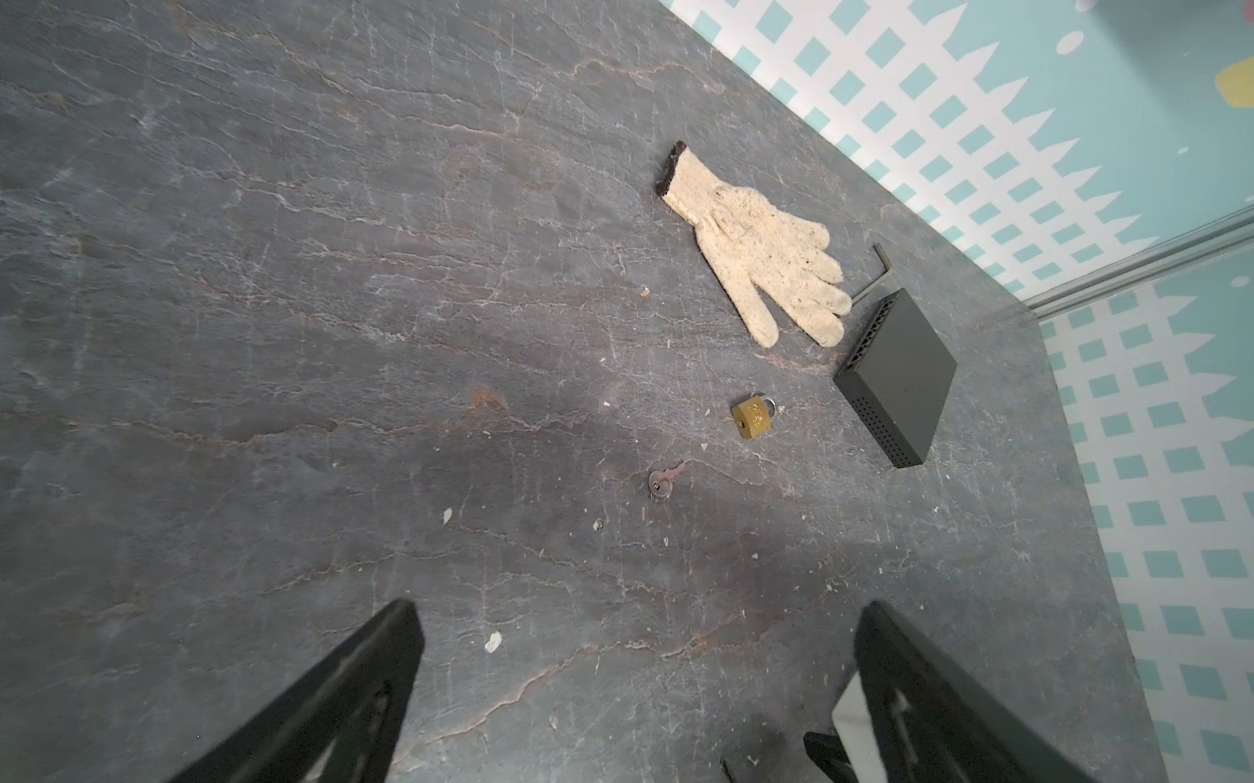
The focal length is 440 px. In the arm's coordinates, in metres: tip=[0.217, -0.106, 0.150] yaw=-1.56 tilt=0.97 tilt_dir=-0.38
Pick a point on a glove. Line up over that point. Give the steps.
Glove: at (759, 246)
Going straight down, the gripper lands at: (483, 601)
Gap right in the image ≈ 0.207 m
Gap up in the image ≈ 0.268 m
Image right, in the arm's axes = (cos(yaw), sin(yaw)) = (cos(-1.56), sin(-1.56)) = (0.011, -1.000)
Image up, in the arm's axes = (-sin(yaw), cos(yaw)) = (1.000, 0.011)
Move = gap right * image right + gap up * image up = 0.207 * (0.011, -1.000) + 0.268 * (1.000, 0.011) = (0.270, -0.204) m
Target = tip + move = (0.217, -0.106) + (0.270, -0.204) = (0.487, -0.310) m
Length of the move = sqrt(0.270^2 + (-0.204)^2) = 0.338 m
Lined up already (within 0.02 m)? 0.338 >= 0.02, so no
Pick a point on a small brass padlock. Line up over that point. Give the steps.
Small brass padlock: at (755, 412)
Going straight down, the gripper lands at: (483, 601)
Gap right in the image ≈ 0.177 m
Gap up in the image ≈ 0.114 m
Image right, in the arm's axes = (cos(yaw), sin(yaw)) = (cos(-1.56), sin(-1.56)) = (0.011, -1.000)
Image up, in the arm's axes = (-sin(yaw), cos(yaw)) = (1.000, 0.011)
Move = gap right * image right + gap up * image up = 0.177 * (0.011, -1.000) + 0.114 * (1.000, 0.011) = (0.116, -0.176) m
Target = tip + move = (0.217, -0.106) + (0.116, -0.176) = (0.333, -0.282) m
Length of the move = sqrt(0.116^2 + (-0.176)^2) = 0.211 m
Lined up already (within 0.02 m)? 0.211 >= 0.02, so no
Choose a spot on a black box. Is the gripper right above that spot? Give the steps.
Black box: at (895, 379)
Going straight down, the gripper lands at: (483, 601)
Gap right in the image ≈ 0.342 m
Gap up in the image ≈ 0.165 m
Image right, in the arm's axes = (cos(yaw), sin(yaw)) = (cos(-1.56), sin(-1.56)) = (0.011, -1.000)
Image up, in the arm's axes = (-sin(yaw), cos(yaw)) = (1.000, 0.011)
Move = gap right * image right + gap up * image up = 0.342 * (0.011, -1.000) + 0.165 * (1.000, 0.011) = (0.169, -0.340) m
Target = tip + move = (0.217, -0.106) + (0.169, -0.340) = (0.386, -0.446) m
Length of the move = sqrt(0.169^2 + (-0.340)^2) = 0.380 m
Lined up (within 0.02 m)? 0.380 >= 0.02, so no
